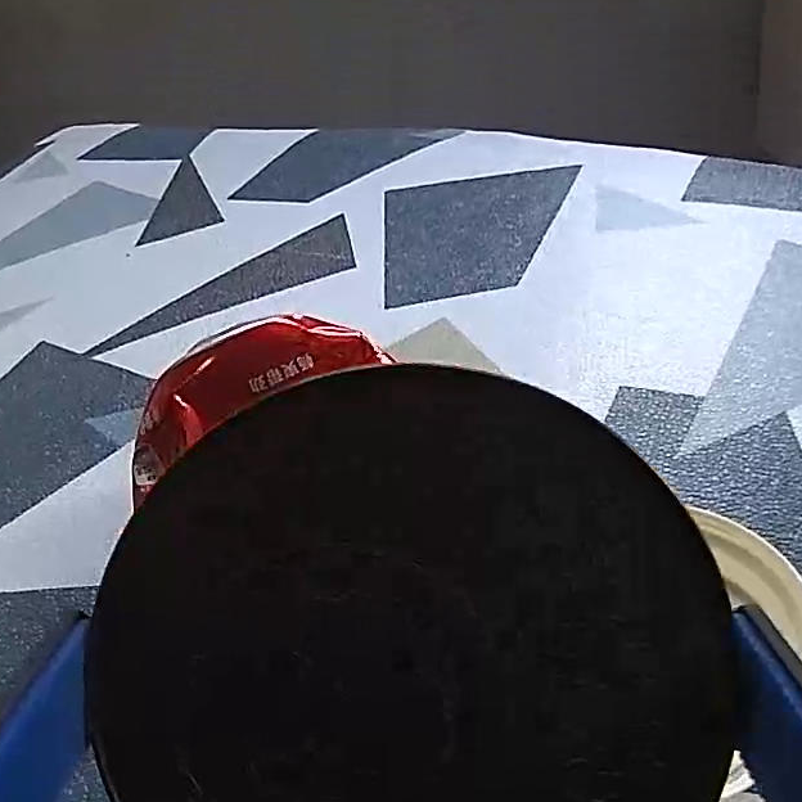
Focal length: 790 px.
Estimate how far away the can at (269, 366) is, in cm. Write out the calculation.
Physical size ≈ 7.5 cm
Endpoints: (135, 443), (344, 325)
Size in pixels = √((344 - 135)² + (443 - 325)²) = 240 px
Distance = focal length · physical size / size in pixels = 790 · 7.5 / 240 = 24.7 cm
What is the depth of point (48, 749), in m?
0.093
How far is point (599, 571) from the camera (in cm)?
11.7
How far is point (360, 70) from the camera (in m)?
1.066
